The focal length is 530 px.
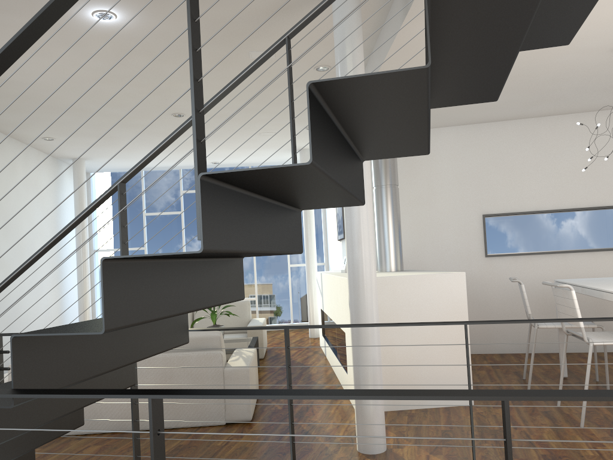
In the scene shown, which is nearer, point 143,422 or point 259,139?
point 143,422

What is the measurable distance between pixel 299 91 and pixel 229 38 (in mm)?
1193

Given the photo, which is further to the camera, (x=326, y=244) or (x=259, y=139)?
(x=326, y=244)

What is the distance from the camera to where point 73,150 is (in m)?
6.20

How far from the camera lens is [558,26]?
1.67m

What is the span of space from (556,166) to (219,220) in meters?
4.53

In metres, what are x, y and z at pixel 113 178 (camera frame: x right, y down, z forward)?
(-2.79, -0.95, 7.68)

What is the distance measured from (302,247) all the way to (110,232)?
20.7ft

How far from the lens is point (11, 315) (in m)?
5.28

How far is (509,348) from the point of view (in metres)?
5.00

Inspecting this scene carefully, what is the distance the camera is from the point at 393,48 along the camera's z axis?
3156 millimetres

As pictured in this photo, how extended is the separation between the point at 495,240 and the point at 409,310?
216 cm

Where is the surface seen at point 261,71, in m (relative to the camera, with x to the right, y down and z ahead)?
(-0.34, -1.29, 3.98)

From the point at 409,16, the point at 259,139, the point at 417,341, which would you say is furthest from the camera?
the point at 259,139

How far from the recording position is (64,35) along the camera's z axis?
320cm

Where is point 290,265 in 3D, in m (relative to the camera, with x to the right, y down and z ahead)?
(-0.23, 0.32, 7.75)

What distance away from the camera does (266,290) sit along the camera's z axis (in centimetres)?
775

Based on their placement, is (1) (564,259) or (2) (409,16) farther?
(1) (564,259)

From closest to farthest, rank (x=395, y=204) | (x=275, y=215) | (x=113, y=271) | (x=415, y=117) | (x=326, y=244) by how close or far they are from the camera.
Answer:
(x=113, y=271), (x=415, y=117), (x=275, y=215), (x=395, y=204), (x=326, y=244)

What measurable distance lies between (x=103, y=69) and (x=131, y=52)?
0.40 m

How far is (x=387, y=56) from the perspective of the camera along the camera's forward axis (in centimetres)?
326

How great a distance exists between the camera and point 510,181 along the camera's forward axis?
5.02m

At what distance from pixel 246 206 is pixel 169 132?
4.49m
